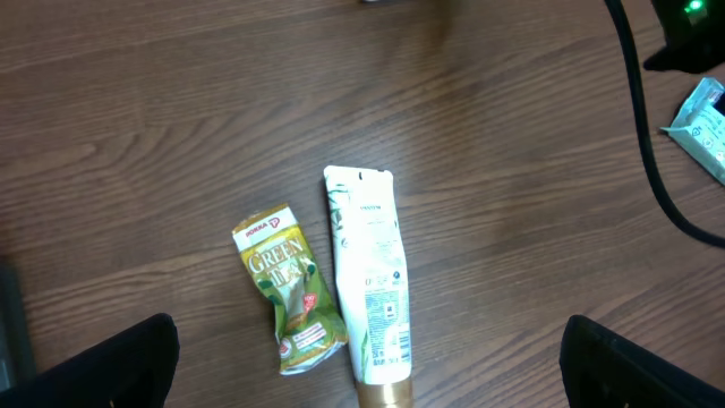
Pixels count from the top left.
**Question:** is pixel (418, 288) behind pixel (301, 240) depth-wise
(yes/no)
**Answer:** Yes.

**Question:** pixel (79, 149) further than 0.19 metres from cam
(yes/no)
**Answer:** Yes.

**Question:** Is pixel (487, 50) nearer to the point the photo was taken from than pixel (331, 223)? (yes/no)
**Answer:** No.

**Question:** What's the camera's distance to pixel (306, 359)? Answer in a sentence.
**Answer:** It's about 0.278 metres away.

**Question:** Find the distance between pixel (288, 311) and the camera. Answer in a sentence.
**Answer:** The camera is 0.292 metres from pixel (288, 311).

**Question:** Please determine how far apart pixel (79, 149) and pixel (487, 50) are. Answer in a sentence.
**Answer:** I get 0.420 metres.

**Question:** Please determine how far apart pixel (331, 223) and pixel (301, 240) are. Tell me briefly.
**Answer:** 0.033 metres or so.

